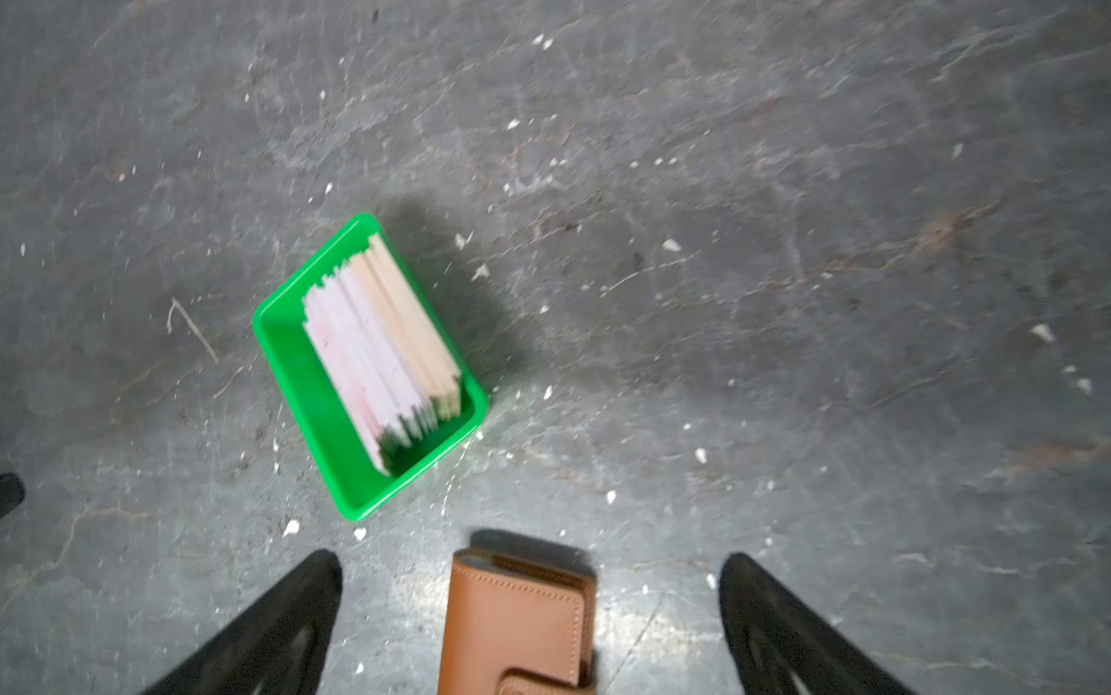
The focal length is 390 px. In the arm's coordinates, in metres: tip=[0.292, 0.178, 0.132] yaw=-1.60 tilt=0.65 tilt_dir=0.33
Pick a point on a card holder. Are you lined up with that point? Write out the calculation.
Card holder: at (517, 626)
Where the gripper would land if it went straight down: (585, 479)
Offset right in the image ~ -0.034 m
Offset up in the image ~ -0.066 m
Image right, in the arm's axes = (cos(yaw), sin(yaw)) = (cos(-1.60), sin(-1.60)) = (-0.029, -1.000)
Image up, in the arm's axes = (-sin(yaw), cos(yaw)) = (1.000, -0.029)
Move = offset right * image right + offset up * image up = -0.034 * (-0.029, -1.000) + (-0.066) * (1.000, -0.029) = (-0.065, 0.036) m
Goal = tip + move = (0.292, 0.178) + (-0.065, 0.036) = (0.227, 0.214) m
Length of the move = sqrt((-0.065)**2 + 0.036**2) = 0.074 m
Lined up (within 0.02 m)? 0.074 >= 0.02, so no
